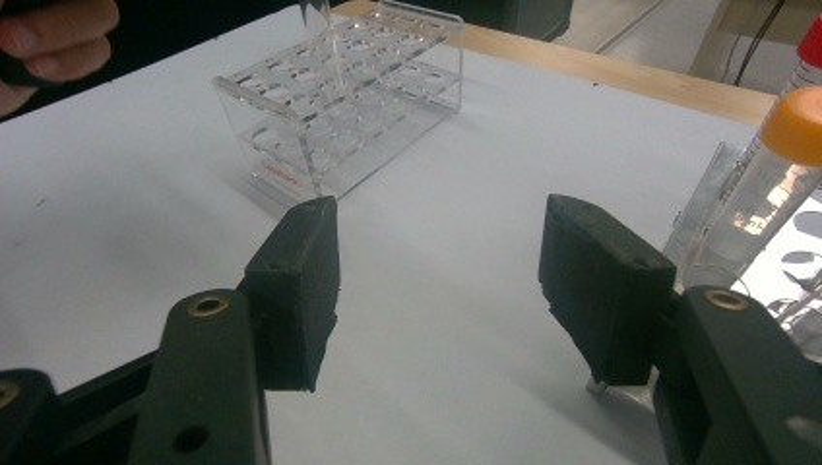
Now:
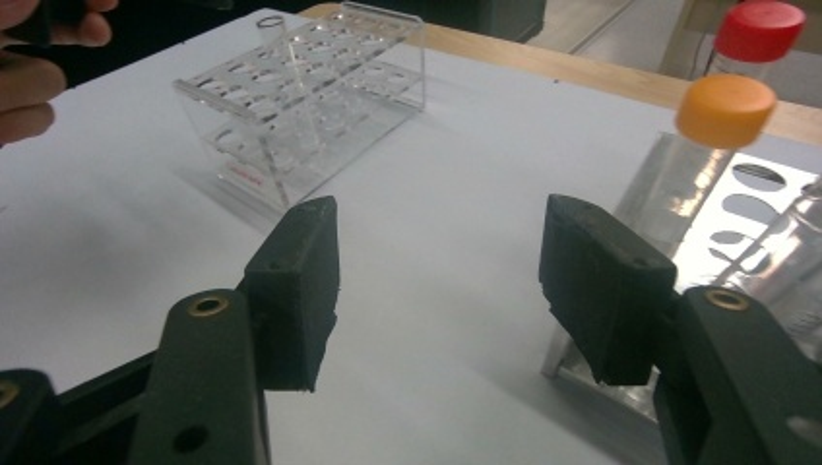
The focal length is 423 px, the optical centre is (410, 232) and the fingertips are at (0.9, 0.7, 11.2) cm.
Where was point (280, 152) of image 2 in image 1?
[317, 151]
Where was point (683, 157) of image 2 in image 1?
[758, 172]
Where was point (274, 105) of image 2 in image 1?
[313, 104]
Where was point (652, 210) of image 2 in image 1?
[720, 227]
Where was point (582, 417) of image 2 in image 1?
[628, 436]
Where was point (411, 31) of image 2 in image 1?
[452, 32]
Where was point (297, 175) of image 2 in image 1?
[334, 175]
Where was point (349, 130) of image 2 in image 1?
[386, 131]
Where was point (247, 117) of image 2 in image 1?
[287, 115]
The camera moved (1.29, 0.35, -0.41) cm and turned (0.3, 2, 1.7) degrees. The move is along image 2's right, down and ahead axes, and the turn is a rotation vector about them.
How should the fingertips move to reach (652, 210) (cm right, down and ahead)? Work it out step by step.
Match in image 1: (720, 227)
Lens distortion: small
Corrected for the turn = (720, 227) rotated by (-0.3, -2, -1.7) degrees = (698, 221)
Parallax in x = 698 - 652 = 46 px
Pixels from centre = 698 - 410 = 288 px
Depth = (focal length * move right - pixels from centre * move ahead) / parallax = (423 * 1.29 - 288 * (-0.41)) / 46 = (545.67 - (-118.08)) / 46 = 663.75 / 46 = 14.4 cm
Right of the camera = (x - centre x) * depth / focal length = (652 - 410) * 14.4 / 423 = 8.2 cm
Down from the camera = (y - centre y) * depth / focal length = (210 - 232) * 14.4 / 423 = -0.7 cm
From the fingertips = (right, down, depth) - fingertips = (8.2, -0.7, 14.4) - (0.9, 0.7, 11.2) = (7.3, -1.4, 3.2) cm
Between the fingers? no
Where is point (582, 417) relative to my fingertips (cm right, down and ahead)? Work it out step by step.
Match in image 1: (628, 436)
Lens distortion: small
Corrected for the turn = (628, 436) rotated by (-0.3, -2, -1.7) degrees = (616, 429)
Parallax in x = 616 - 582 = 34 px
Pixels from centre = 616 - 410 = 206 px
Depth = (focal length * move right - pixels from centre * move ahead) / parallax = (423 * 1.29 - 206 * (-0.41)) / 34 = (545.67 - (-84.46)) / 34 = 630.13 / 34 = 18.5 cm
Right of the camera = (x - centre x) * depth / focal length = (582 - 410) * 18.5 / 423 = 7.5 cm
Down from the camera = (y - centre y) * depth / focal length = (417 - 232) * 18.5 / 423 = 8.1 cm
From the fingertips = (right, down, depth) - fingertips = (7.5, 8.1, 18.5) - (0.9, 0.7, 11.2) = (6.6, 7.4, 7.3) cm
Between the fingers? no
